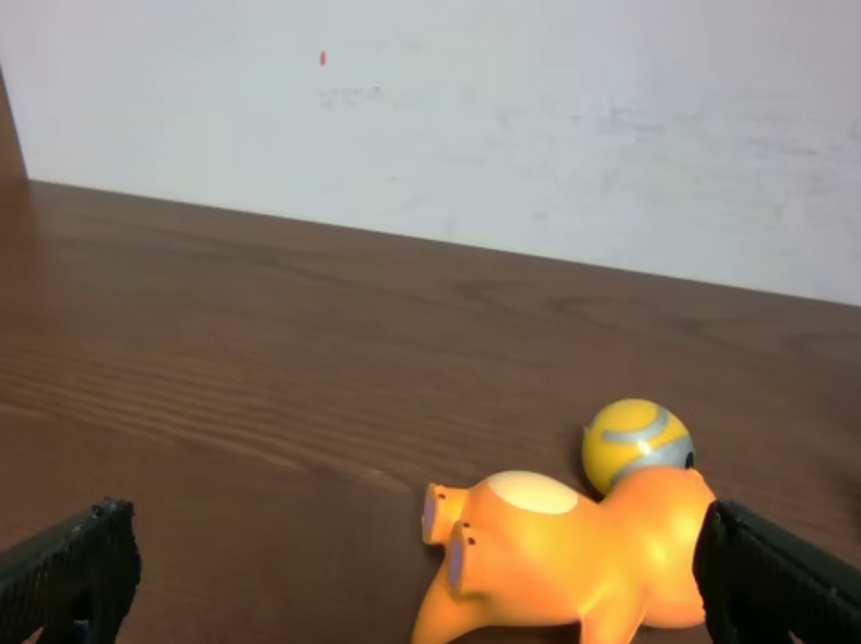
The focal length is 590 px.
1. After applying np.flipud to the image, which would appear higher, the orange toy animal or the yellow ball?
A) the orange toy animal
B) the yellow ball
A
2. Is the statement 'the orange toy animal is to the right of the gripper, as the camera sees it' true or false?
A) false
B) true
B
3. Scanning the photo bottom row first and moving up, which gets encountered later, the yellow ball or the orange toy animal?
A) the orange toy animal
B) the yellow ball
B
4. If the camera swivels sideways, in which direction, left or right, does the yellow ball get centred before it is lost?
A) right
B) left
A
